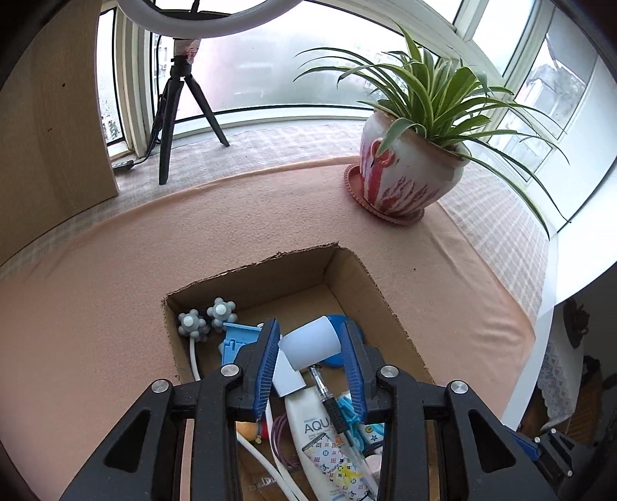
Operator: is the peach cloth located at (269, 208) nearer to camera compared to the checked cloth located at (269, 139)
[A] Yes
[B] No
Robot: A
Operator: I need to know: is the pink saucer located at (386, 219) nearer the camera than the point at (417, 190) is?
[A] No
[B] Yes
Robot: A
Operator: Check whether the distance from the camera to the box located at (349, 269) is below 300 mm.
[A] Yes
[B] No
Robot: A
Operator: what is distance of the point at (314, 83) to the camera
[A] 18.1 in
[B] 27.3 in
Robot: A
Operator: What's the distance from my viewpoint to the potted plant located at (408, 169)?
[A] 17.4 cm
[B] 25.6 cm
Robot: B
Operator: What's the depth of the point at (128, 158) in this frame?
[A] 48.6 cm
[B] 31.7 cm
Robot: B
